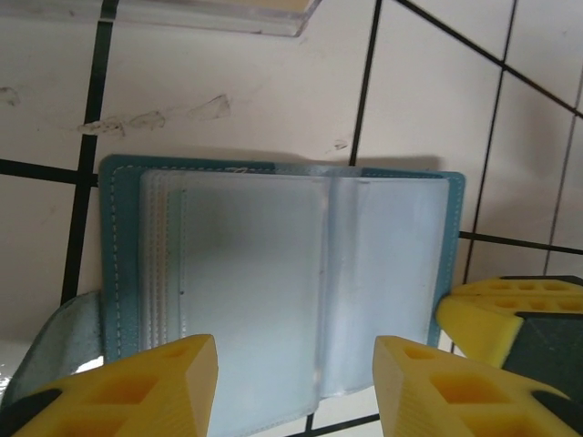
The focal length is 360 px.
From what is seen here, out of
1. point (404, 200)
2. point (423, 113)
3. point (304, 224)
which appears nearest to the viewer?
point (304, 224)

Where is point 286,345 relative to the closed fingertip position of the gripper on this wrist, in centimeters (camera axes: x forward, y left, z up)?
(4.0, 0.3, -1.2)

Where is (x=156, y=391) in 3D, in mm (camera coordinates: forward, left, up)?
(65, 24, -31)

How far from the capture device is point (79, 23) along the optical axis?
9.9 cm

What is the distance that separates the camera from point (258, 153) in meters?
0.132

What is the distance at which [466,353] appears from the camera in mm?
170

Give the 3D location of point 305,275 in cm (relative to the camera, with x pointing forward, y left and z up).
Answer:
(13.4, -0.6, -2.0)

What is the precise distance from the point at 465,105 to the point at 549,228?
0.439 ft

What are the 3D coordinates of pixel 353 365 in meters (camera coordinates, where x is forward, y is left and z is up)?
(0.154, -0.027, -0.062)

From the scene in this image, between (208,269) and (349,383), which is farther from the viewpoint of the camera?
(349,383)

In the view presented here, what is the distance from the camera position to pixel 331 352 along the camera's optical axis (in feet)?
0.480

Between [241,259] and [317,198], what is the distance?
3.6 cm

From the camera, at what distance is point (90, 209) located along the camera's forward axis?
106mm

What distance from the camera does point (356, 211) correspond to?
143 mm

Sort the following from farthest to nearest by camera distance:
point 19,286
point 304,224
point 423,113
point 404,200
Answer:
point 423,113, point 404,200, point 304,224, point 19,286

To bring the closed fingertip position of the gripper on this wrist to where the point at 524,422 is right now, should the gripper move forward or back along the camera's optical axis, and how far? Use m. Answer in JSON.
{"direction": "back", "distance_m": 0.036}

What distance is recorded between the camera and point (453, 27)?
0.179 m

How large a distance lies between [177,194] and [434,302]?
0.443 ft

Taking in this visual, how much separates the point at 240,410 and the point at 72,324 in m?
0.063

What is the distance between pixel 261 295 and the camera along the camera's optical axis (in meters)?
0.126

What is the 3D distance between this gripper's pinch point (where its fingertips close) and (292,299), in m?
0.039

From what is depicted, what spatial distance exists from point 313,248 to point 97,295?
0.073 metres

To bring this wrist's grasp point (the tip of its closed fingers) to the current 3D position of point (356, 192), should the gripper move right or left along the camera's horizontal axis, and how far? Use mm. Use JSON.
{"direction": "right", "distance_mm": 25}

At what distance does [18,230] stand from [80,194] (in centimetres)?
1.8

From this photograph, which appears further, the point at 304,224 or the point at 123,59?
the point at 304,224

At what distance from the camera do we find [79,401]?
0.062m

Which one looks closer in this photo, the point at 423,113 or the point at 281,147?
the point at 281,147
